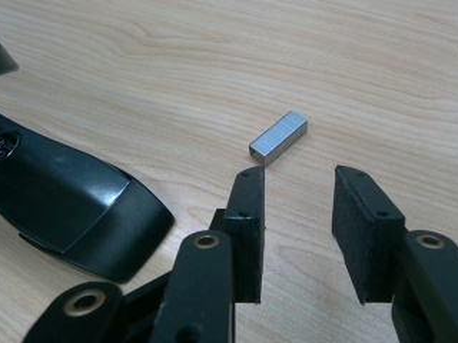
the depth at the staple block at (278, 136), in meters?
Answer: about 0.169 meters
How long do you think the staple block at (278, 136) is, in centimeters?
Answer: about 3.6 centimeters
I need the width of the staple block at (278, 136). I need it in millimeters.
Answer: about 15 millimeters
